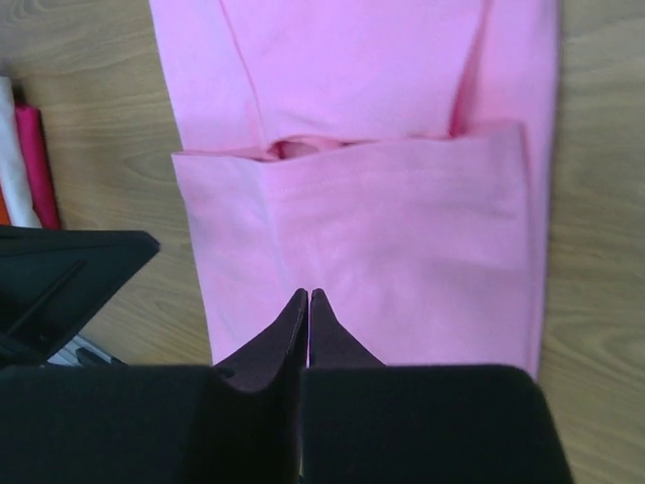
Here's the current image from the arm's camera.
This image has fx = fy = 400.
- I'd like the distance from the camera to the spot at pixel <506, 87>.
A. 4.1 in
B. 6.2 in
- B. 6.2 in
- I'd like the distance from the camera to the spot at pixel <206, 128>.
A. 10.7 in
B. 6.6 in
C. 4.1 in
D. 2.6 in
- A. 10.7 in
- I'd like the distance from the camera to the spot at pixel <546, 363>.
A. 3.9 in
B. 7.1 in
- B. 7.1 in
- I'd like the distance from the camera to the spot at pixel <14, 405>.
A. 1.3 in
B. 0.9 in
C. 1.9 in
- A. 1.3 in
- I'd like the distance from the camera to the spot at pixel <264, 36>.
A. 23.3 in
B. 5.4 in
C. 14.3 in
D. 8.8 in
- D. 8.8 in
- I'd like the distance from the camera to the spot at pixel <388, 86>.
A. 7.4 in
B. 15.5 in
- A. 7.4 in
